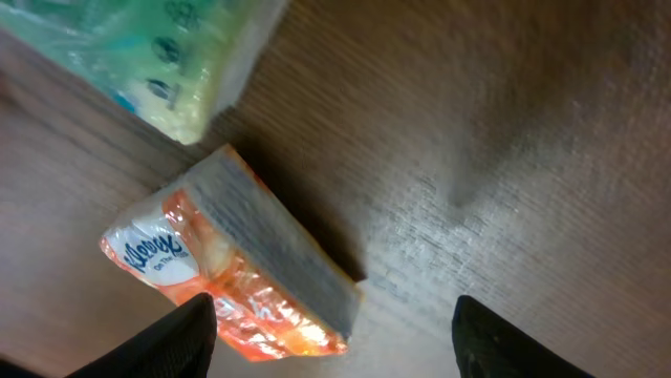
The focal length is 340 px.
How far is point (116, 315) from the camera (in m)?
0.19
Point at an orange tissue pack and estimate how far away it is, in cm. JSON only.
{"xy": [246, 277], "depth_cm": 9.2}
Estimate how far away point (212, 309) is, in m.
0.09
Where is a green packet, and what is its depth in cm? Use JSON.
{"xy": [158, 53], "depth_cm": 5.8}
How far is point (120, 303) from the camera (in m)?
0.18
